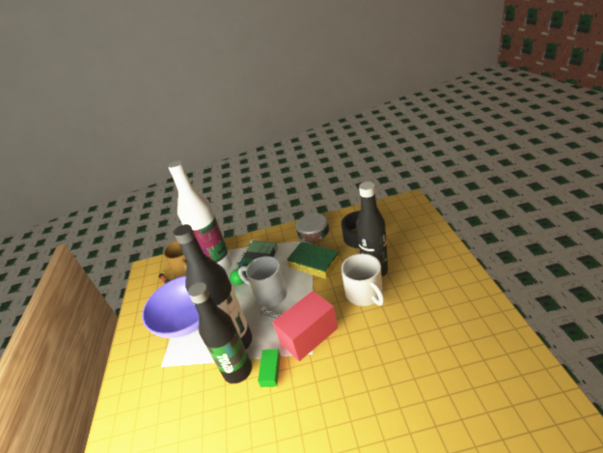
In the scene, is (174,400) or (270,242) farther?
(270,242)

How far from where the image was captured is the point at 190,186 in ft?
2.868

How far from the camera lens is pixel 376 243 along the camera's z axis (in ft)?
2.737

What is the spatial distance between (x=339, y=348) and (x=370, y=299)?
0.125 meters

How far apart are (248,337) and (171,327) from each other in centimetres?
19.7

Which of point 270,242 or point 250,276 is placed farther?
point 270,242

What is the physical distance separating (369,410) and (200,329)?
0.315 m

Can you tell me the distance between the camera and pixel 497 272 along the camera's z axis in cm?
189.6

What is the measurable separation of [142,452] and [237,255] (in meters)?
0.488

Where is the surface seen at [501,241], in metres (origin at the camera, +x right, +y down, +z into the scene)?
(1.023, 0.080, 2.047)

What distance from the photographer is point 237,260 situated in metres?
1.029

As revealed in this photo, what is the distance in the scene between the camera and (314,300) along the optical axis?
0.786 meters

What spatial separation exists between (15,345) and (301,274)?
603mm

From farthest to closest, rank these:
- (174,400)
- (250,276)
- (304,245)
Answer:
(304,245) → (250,276) → (174,400)

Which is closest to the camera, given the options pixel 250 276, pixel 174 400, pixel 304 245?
pixel 174 400

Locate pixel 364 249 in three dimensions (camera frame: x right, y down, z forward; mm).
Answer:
(134, 50, 854)

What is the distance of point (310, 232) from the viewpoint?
1010 millimetres

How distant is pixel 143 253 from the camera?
252.7cm

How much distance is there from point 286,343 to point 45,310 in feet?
1.876

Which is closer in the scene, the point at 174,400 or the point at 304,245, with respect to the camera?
the point at 174,400

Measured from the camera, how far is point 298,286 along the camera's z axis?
3.013 feet

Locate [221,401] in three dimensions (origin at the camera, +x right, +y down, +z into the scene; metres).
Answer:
(-0.147, 0.321, 0.732)

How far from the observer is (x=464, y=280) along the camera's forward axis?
0.848 metres
